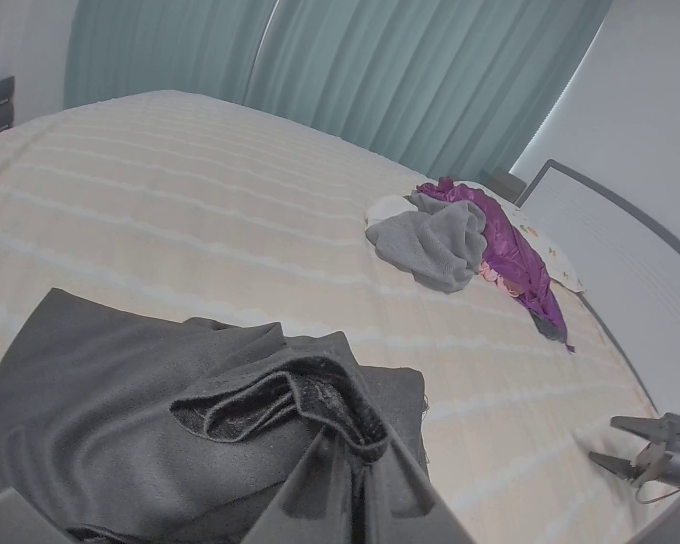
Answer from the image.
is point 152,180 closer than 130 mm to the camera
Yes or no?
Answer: no
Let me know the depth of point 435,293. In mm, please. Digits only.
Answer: 335
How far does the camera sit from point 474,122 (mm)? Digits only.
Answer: 1271
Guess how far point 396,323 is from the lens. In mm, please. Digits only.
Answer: 258
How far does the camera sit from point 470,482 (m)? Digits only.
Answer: 0.140
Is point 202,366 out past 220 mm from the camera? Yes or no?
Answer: no
